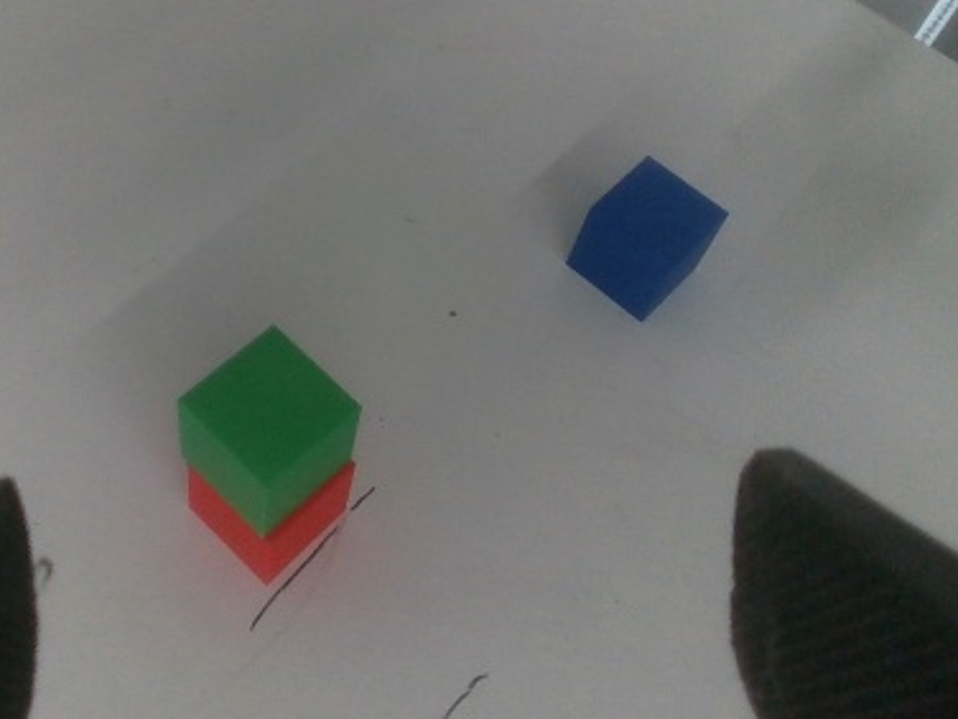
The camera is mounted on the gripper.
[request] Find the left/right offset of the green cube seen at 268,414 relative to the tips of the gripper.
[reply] It's 3.5 cm to the left.
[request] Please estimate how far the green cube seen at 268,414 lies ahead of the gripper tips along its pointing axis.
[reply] 27.6 cm.
